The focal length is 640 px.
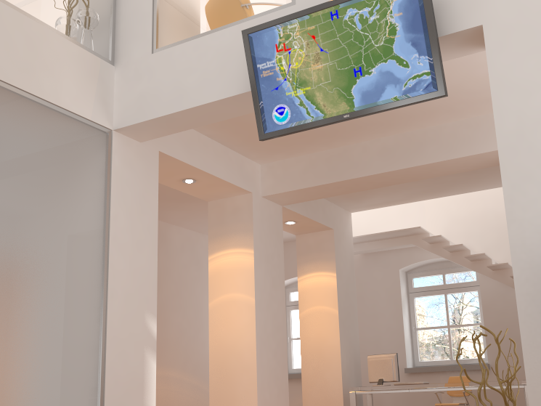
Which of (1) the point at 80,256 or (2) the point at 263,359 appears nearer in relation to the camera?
(1) the point at 80,256

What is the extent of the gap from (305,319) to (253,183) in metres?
2.67

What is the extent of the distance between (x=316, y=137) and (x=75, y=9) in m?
2.72

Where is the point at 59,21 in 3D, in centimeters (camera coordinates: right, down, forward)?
(-170, -146, 534)

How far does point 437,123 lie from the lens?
21.9 feet

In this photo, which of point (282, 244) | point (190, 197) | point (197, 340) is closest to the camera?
point (282, 244)

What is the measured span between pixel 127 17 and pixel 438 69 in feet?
9.99

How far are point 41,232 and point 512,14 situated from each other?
3578 mm

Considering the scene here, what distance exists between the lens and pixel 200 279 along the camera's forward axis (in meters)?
10.8

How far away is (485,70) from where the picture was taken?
5582 millimetres

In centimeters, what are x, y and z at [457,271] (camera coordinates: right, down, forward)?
(310, 113, 1053)

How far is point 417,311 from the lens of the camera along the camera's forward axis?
12.5m

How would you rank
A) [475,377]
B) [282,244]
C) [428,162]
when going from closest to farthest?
[428,162]
[282,244]
[475,377]

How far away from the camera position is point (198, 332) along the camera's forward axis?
10.5m

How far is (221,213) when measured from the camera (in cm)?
767

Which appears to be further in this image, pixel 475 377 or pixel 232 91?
pixel 475 377

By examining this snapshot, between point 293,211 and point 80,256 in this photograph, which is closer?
point 80,256

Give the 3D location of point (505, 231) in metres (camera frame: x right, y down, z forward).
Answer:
(3.70, 0.44, 9.96)

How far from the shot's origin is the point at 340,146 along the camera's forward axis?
7.25m

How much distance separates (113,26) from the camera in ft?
19.3

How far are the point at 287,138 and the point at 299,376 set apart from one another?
5564 millimetres

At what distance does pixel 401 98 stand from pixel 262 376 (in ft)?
12.9

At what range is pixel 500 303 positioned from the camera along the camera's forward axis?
9.75 m
